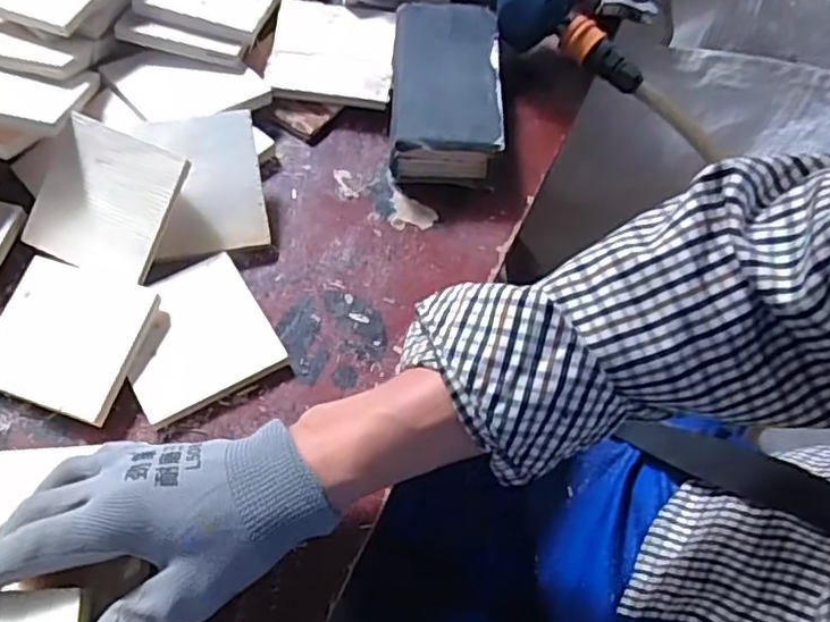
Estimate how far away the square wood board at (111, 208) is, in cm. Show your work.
Edges: (16, 166), (165, 224)
Real size ≈ 10.3 cm
Size in the image = √((165 - 16)² + (224 - 166)²) = 160 px
Focal length ≈ 700 px
Depth = focal length · real size / size in the image = 700 · 10.3 / 160 = 45.1 cm
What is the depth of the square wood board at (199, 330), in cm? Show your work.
Edges: (128, 378), (263, 311)
Real size ≈ 9.4 cm
Size in the image = √((263 - 128)² + (378 - 311)²) = 151 px
Depth = focal length · real size / size in the image = 700 · 9.4 / 151 = 43.6 cm
